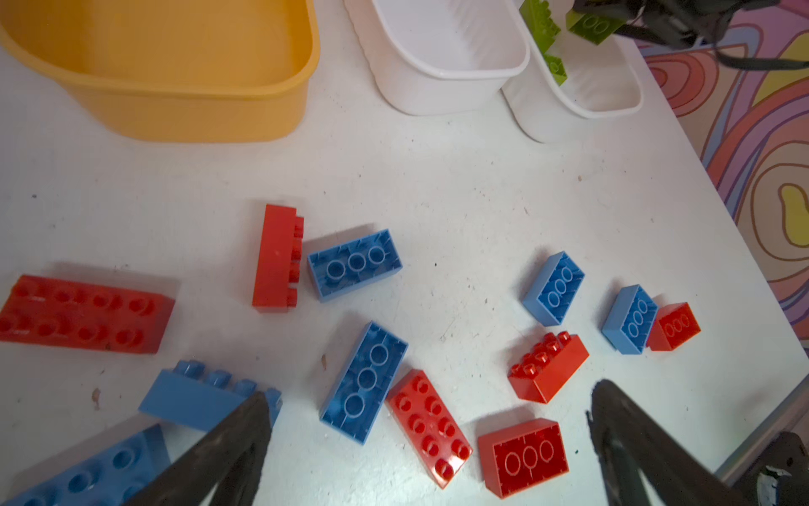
**Question:** If the red lego near column 102, row 325 is towed to the left on screen, is it being pulled toward the blue brick near column 358, row 394?
**Answer:** no

**Question:** Which side of the blue brick near column 358, row 394, right or left in the image, would need padding to protect it from a sideways knock against the blue lego near column 108, row 478?
**Answer:** left

**Question:** If the photo were rotated 180 degrees, which side would the blue lego near column 108, row 478 end up on, left or right?
**Answer:** right

**Question:** Sweeping your gaze down the frame from its upper edge, which would you notice first, the blue brick near column 358, row 394 or the blue lego near column 108, row 478?
**Answer:** the blue brick

